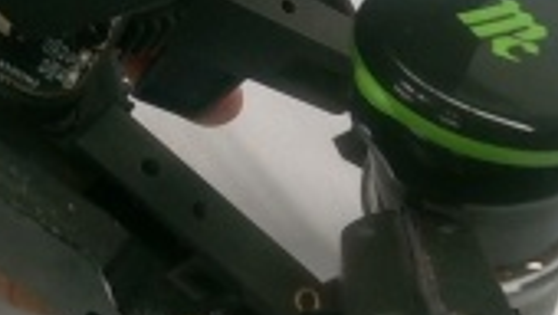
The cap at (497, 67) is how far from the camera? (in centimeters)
8.3 centimeters
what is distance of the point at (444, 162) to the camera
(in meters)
0.084 meters
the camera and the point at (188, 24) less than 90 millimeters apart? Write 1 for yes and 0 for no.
0
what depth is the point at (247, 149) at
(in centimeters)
23.7 centimeters
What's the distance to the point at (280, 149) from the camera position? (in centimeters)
23.5 centimeters
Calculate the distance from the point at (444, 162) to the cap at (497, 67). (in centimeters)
1.3 centimeters
